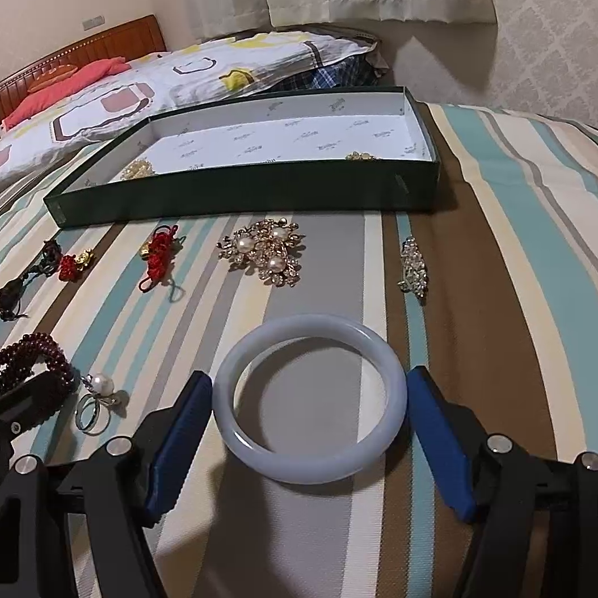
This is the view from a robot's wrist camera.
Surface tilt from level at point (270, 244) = 18°
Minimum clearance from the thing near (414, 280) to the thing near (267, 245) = 5.2 cm
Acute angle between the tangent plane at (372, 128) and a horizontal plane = 0°
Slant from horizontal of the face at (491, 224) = 0°
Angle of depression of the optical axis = 46°
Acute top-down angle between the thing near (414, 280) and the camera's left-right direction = 78°
